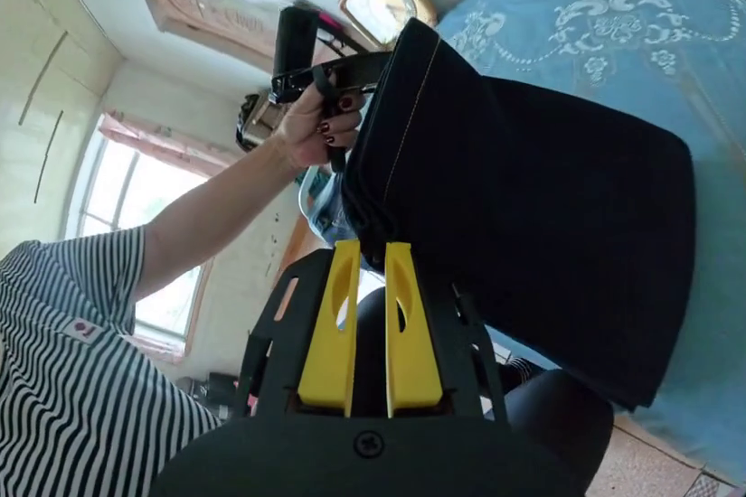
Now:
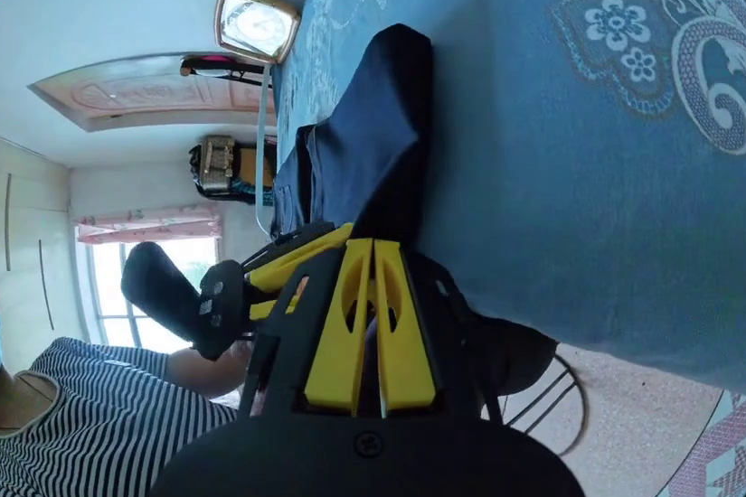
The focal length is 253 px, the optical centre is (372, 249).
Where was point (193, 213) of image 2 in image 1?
[219, 156]
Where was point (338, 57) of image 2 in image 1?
[491, 57]
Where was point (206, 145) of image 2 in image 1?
[265, 98]
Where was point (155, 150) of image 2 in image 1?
[215, 80]
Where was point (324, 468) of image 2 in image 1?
on the gripper
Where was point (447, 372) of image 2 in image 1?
on the gripper
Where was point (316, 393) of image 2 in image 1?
on the gripper
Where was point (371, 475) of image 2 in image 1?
on the gripper
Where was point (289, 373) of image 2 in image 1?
on the gripper
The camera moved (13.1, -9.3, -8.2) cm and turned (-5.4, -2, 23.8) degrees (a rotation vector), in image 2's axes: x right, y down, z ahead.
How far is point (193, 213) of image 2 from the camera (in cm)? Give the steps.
Match in image 1: (219, 156)
Lens distortion: too large to triangulate
Estimated depth ≈ 267.7 cm
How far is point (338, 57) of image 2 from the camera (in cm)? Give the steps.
Match in image 1: (491, 57)
Lens distortion: too large to triangulate
Estimated depth ≈ 41.0 cm
